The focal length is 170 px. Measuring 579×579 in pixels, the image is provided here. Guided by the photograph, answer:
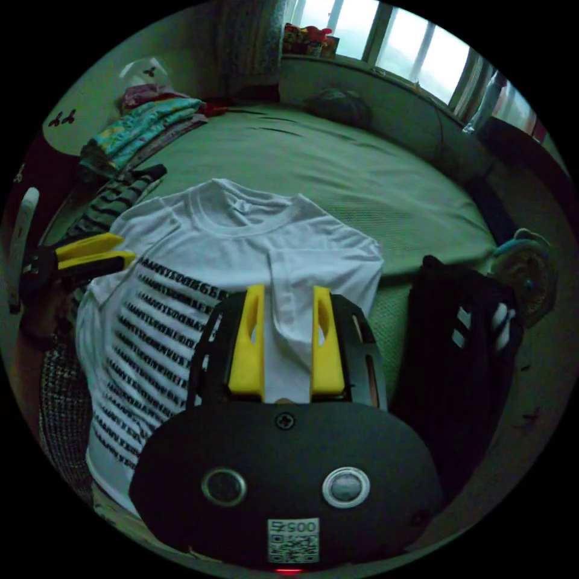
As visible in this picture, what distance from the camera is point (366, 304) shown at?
207 mm

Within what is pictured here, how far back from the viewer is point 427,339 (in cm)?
17.1

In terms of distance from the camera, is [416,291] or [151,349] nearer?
[151,349]

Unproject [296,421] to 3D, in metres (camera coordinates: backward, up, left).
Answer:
(-0.045, -0.040, -0.002)

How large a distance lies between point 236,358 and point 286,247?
19.9 centimetres

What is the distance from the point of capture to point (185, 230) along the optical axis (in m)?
0.233

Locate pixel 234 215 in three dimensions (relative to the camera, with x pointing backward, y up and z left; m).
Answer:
(-0.252, 0.130, 0.094)

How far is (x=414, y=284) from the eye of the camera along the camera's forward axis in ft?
0.743

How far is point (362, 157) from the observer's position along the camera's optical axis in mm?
433

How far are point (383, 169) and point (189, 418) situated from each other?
681mm

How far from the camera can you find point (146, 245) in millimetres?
216

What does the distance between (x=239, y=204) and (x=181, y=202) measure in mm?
103

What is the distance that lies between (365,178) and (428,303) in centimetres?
36.4

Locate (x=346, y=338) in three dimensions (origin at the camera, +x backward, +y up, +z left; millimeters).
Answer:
(-78, -21, -27)

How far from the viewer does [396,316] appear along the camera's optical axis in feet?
0.738

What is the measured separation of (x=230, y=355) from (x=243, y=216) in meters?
0.244

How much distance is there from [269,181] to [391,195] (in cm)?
30.5

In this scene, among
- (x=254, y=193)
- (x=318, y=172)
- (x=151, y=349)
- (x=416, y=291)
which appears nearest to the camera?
(x=151, y=349)

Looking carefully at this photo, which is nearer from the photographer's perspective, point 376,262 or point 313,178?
point 376,262

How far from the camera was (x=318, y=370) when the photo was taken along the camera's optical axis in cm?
6.6

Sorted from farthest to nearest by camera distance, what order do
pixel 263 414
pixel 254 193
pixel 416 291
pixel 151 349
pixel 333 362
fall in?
pixel 254 193 → pixel 416 291 → pixel 151 349 → pixel 333 362 → pixel 263 414

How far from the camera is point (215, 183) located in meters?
0.245

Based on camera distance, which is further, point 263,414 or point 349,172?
point 349,172
